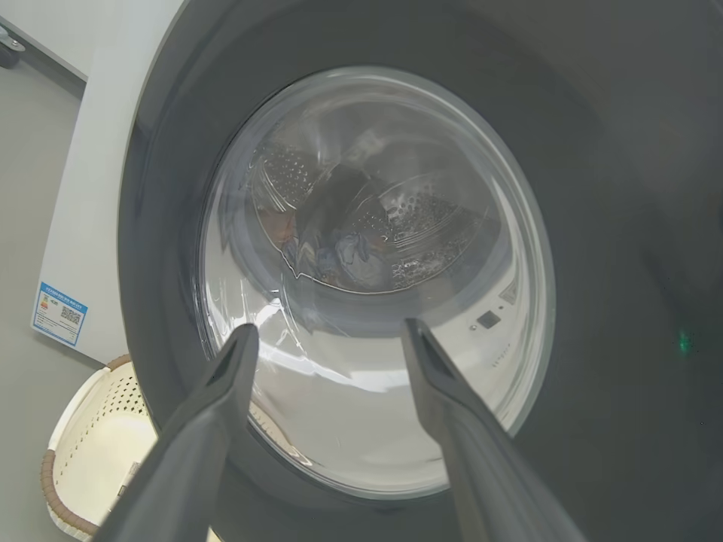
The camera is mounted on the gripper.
how far away is the spot at pixel column 17, row 205 from the camera in this shot
I need it in mm. Reply in plain English.
Approximately 576 mm.
Nearer to camera: the spot at pixel column 102, row 159, or the spot at pixel column 105, row 246? Reply in plain English.
The spot at pixel column 102, row 159 is closest.
Measure how much further back the spot at pixel column 31, row 190 is relative to the spot at pixel column 106, row 234. I need it in mm. Reply in plain English.
The spot at pixel column 31, row 190 sits 231 mm further back.
How far does the spot at pixel column 22, row 421 lie from the point of view of this shot in mm? Reply in plain English.
Estimated at 420 mm.
I need the actual distance from the spot at pixel column 31, row 190 to the spot at pixel column 106, row 234, not the on-screen one. I need it in mm. Reply in plain English.
It's about 411 mm.
How far off is the spot at pixel column 19, row 432 from whoever took this picture in mm? Reply in plain English.
Roughly 412 mm from the viewpoint.
